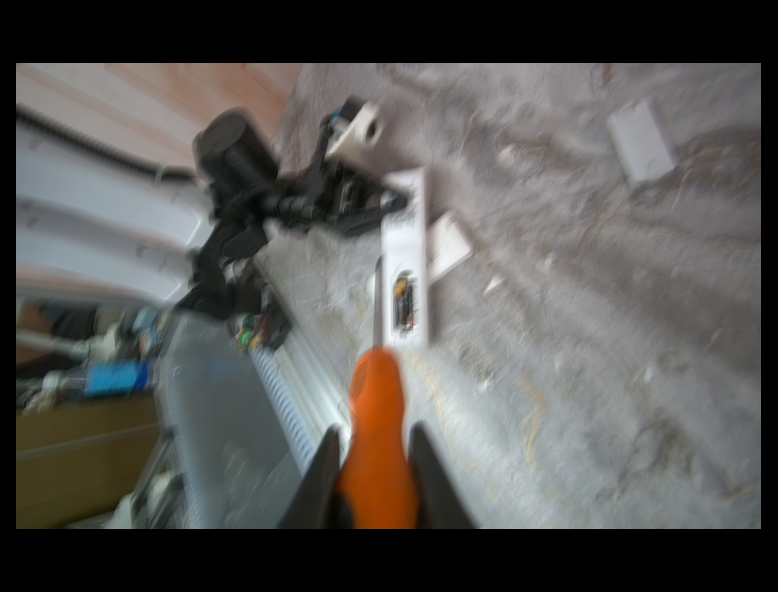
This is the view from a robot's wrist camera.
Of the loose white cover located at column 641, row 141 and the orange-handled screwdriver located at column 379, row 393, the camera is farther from the loose white cover.
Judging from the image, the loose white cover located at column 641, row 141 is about 6.4 cm long.
